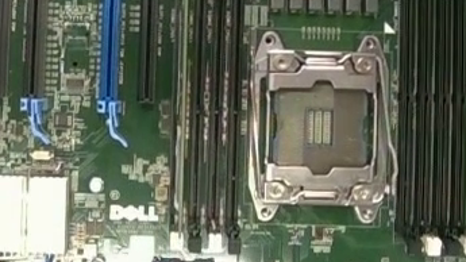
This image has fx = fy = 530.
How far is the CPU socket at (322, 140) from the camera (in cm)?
28.8
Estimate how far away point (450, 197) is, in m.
0.29
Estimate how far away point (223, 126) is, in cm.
29.3
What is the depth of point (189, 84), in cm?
29.4
